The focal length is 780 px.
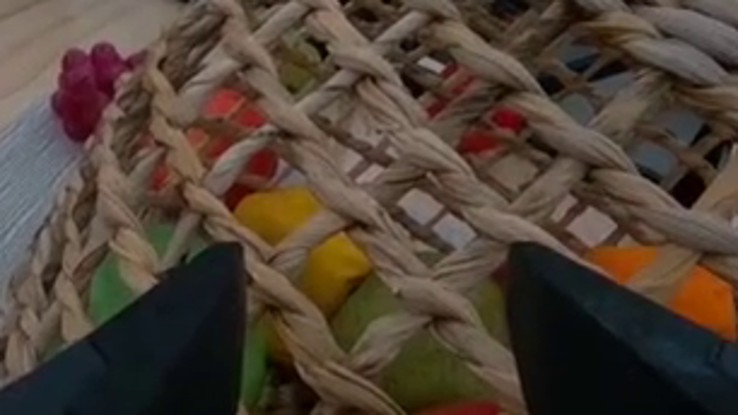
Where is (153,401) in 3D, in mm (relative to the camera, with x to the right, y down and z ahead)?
(-18, 16, 65)

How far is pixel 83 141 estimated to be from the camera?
442 mm

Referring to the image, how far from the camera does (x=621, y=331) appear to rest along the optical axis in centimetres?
8.0

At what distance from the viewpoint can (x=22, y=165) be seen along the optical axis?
15.82 inches

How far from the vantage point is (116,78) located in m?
0.427

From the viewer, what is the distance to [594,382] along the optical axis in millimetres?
83

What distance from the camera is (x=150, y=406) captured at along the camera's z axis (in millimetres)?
65

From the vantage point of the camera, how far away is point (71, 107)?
1.382 feet

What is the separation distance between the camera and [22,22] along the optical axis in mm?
545

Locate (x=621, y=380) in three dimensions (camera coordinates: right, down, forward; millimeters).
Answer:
(24, 16, 78)

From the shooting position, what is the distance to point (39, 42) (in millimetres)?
531
